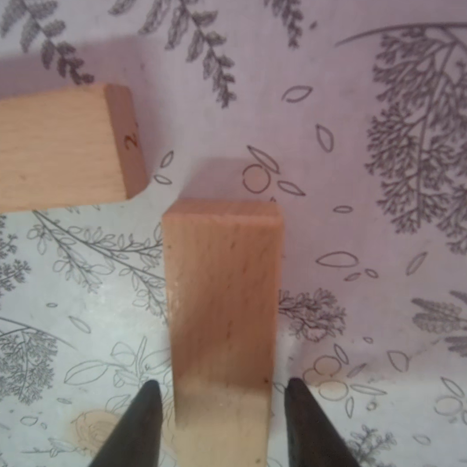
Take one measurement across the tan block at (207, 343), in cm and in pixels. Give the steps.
True span ≈ 2.9 cm
Endpoints: (170, 342), (275, 345)
Apparent span = √((275 - 170)² + (345 - 342)²) = 105 px
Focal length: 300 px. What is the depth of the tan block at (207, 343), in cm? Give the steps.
Depth = focal length · true span / apparent span = 300 · 2.9 / 105 = 8.3 cm
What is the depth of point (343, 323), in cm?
9.1
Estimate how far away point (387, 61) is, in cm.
6.8
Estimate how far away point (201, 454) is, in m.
0.10
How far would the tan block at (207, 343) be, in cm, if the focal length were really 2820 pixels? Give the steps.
Depth = focal length · true span / apparent span = 2820 · 2.9 / 105 = 77.9 cm
